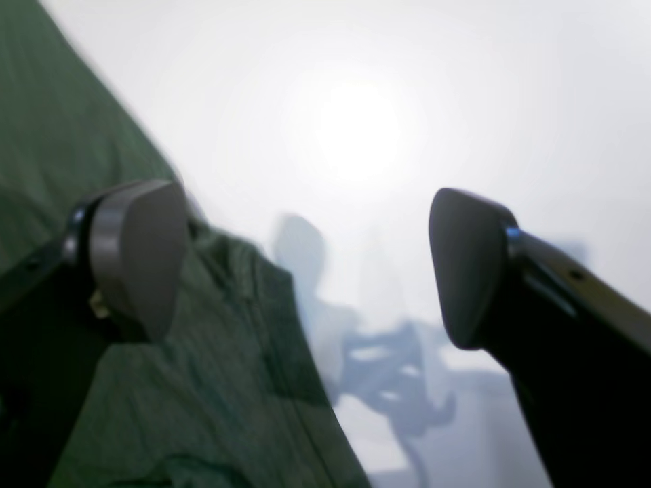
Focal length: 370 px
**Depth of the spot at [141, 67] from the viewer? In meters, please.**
Approx. 0.200 meters

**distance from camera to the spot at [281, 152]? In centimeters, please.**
Approx. 18.3 centimeters

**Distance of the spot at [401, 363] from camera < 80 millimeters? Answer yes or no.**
No

